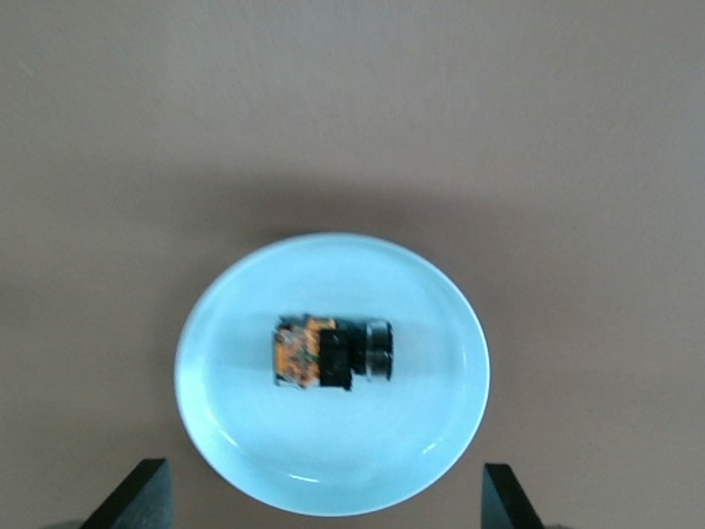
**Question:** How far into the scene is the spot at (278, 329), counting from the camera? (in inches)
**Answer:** 12 inches.

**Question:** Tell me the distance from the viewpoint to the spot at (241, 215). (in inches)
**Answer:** 12 inches.

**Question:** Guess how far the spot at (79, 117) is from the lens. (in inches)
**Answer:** 11 inches.

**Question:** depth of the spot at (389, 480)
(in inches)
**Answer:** 13 inches.

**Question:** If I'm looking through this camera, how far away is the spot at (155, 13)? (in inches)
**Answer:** 11 inches.

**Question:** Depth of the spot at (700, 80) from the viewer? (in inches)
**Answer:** 12 inches.

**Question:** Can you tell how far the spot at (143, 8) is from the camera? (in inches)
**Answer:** 11 inches.

